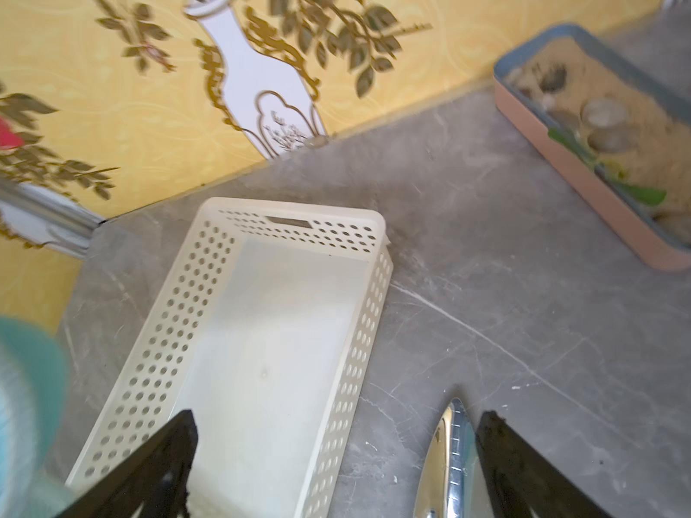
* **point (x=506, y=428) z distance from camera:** 9 cm
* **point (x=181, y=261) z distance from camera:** 35 cm
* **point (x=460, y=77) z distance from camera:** 41 cm
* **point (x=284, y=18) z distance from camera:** 34 cm
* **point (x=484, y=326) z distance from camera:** 28 cm
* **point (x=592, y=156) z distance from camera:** 26 cm
